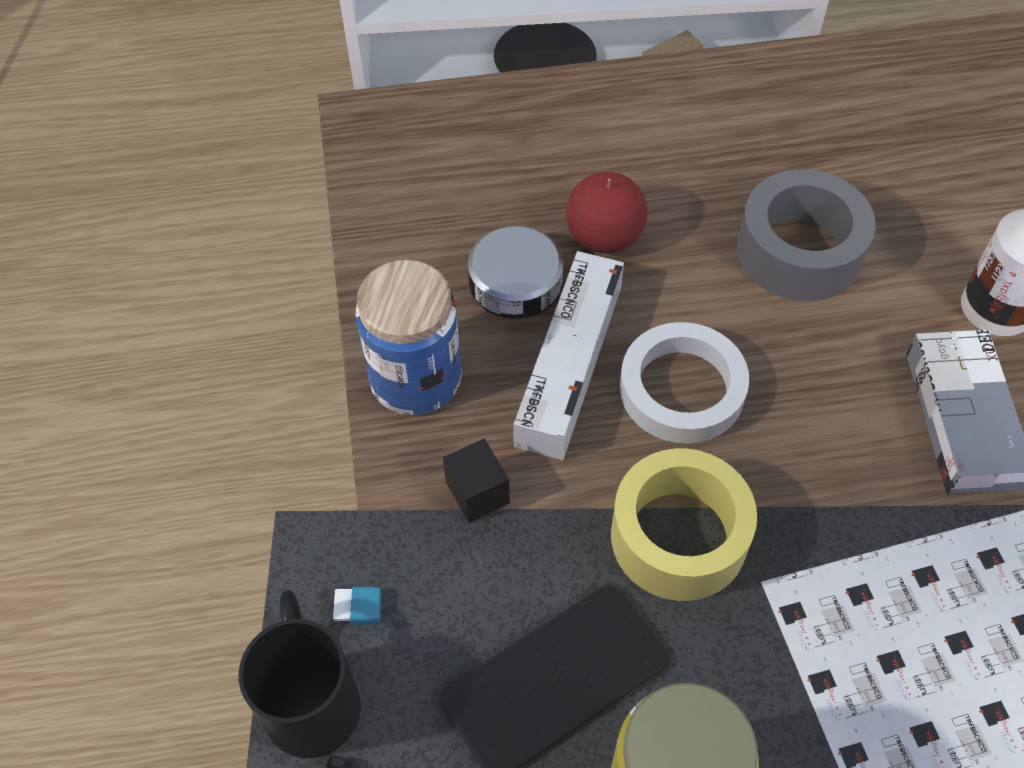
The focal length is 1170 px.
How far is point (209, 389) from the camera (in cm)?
202.8
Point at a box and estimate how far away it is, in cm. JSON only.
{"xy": [568, 356], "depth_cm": 98.1}
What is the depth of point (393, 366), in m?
0.93
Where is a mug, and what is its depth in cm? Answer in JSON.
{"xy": [300, 684], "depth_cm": 86.9}
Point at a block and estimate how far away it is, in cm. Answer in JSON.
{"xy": [476, 480], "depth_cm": 91.3}
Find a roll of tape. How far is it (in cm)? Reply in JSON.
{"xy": [699, 485], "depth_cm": 93.3}
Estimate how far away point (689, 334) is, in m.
1.01
